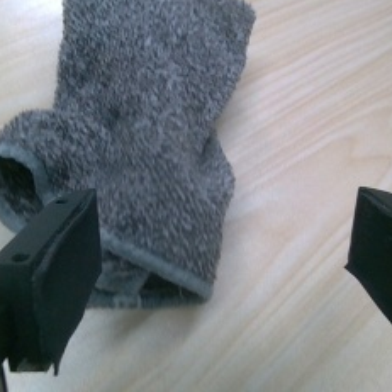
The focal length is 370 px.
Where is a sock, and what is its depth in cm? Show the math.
Pixel: (145, 112)
Edge pixels: (3, 127), (224, 155)
Span in pixels = sqrt((224 - 3)^2 + (155 - 127)^2) = 223 px
True span ≈ 8.6 cm
Depth = focal length * true span / span in pixels = 370 * 8.6 / 223 = 14.3 cm
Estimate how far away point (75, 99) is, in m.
0.17
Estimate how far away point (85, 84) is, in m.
0.17
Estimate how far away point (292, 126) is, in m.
0.21
